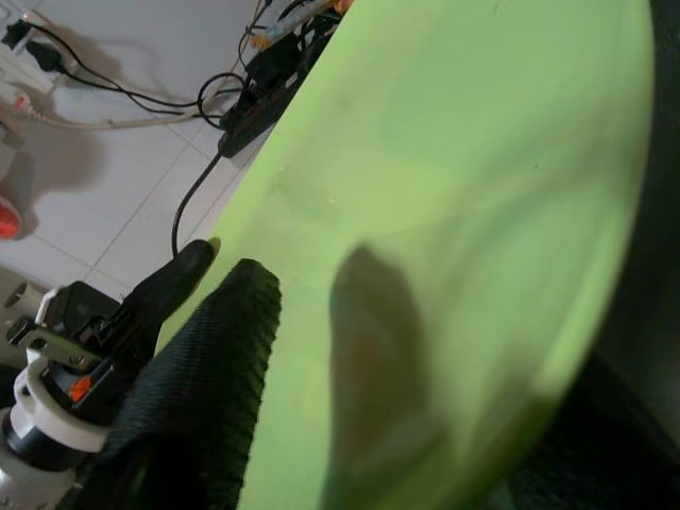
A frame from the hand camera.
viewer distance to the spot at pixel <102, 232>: 72.3 cm
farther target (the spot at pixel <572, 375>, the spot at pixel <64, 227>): The spot at pixel <64, 227>
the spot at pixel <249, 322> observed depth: 7.5 cm
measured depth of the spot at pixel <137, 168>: 71.4 cm
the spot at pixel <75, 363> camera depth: 20.5 cm
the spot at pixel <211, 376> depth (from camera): 6.3 cm
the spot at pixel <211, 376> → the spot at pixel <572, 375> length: 5.8 cm
